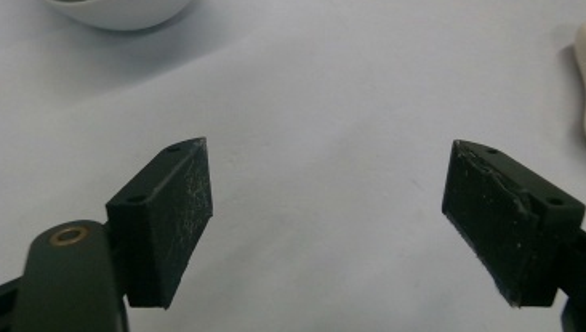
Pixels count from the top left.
Give me the range from the camera to the spot at pixel <135, 98>. (in millimeters) Digits only.
Answer: 177
Which of these two is further from the camera: the spot at pixel <272, 289>, the spot at pixel <489, 242>?
Answer: spot at pixel <272, 289>
Could you check which is nearer to the camera, the spot at pixel <207, 50> or the spot at pixel <279, 308>?
Answer: spot at pixel <279, 308>
How far from the camera would you say the spot at pixel <288, 76> is, in millimeters? Digits only.
Answer: 191
Estimate depth: the spot at pixel <20, 97>. (in millimeters) Digits only.
Answer: 172
